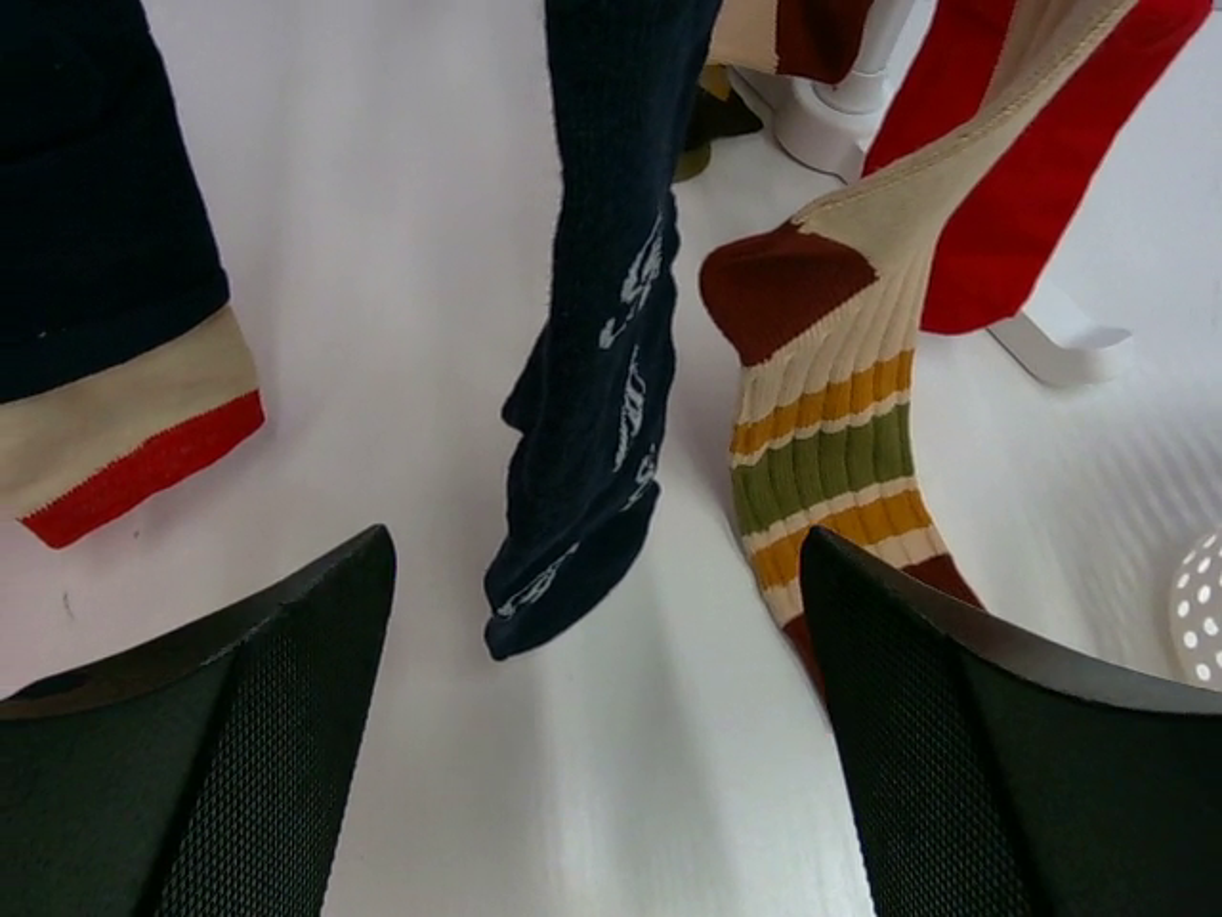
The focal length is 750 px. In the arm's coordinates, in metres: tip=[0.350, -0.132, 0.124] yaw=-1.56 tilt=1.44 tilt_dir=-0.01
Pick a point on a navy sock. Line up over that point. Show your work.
Navy sock: at (625, 58)
Spot straight below the gripper: (564, 698)
Error right in the image ≈ -0.006 m (measured in the arm's xy plane; from this camera angle, the point appears right of the landing spot)
Error up in the image ≈ 0.008 m
Image right, in the arm's axes = (cos(yaw), sin(yaw)) = (cos(-1.56), sin(-1.56)) = (0.011, -1.000)
Image up, in the arm's axes = (-sin(yaw), cos(yaw)) = (1.000, 0.011)
Move = error right × image right + error up × image up = -0.006 × (0.011, -1.000) + 0.008 × (1.000, 0.011) = (0.008, 0.006) m
New position = tip + move = (0.350, -0.132) + (0.008, 0.006) = (0.358, -0.126) m
Length of the move = √(0.008² + 0.006²) = 0.010 m
Lined up before the move (within 0.02 m)? 0.010 < 0.02, so yes
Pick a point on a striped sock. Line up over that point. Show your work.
Striped sock: at (816, 300)
Spot straight below the gripper: (564, 698)
Error right in the image ≈ 0.058 m
Error up in the image ≈ 0.076 m
Image right, in the arm's axes = (cos(yaw), sin(yaw)) = (cos(-1.56), sin(-1.56)) = (0.011, -1.000)
Image up, in the arm's axes = (-sin(yaw), cos(yaw)) = (1.000, 0.011)
Move = error right × image right + error up × image up = 0.058 × (0.011, -1.000) + 0.076 × (1.000, 0.011) = (0.077, -0.057) m
New position = tip + move = (0.350, -0.132) + (0.077, -0.057) = (0.427, -0.189) m
Length of the move = √(0.077² + (-0.057)²) = 0.096 m
Lined up before the move (within 0.02 m)? 0.096 ≥ 0.02, so no
